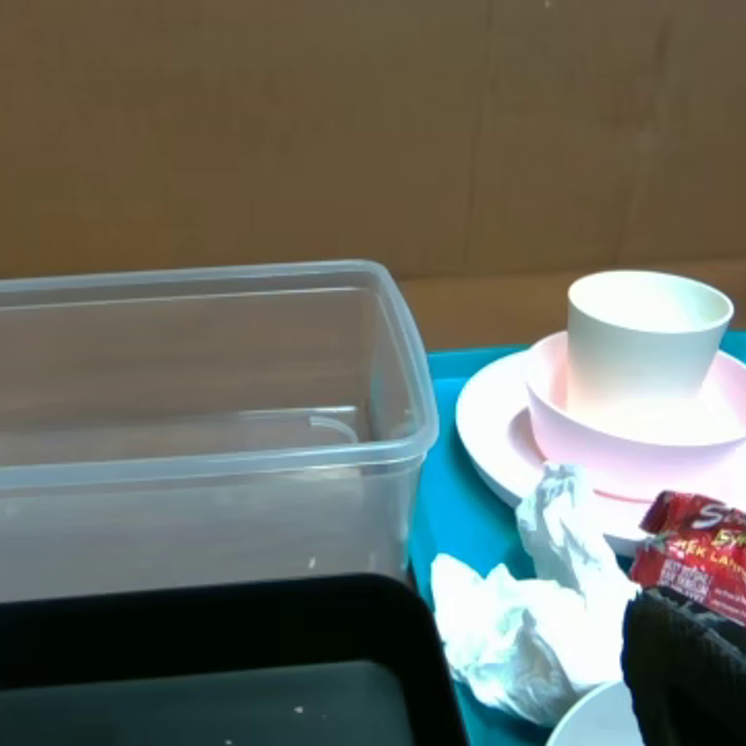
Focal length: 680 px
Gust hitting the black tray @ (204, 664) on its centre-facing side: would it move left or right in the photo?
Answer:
left
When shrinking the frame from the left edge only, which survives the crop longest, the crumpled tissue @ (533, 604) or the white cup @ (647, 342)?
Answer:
the white cup
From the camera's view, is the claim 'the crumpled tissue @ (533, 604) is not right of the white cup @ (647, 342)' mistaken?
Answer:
no
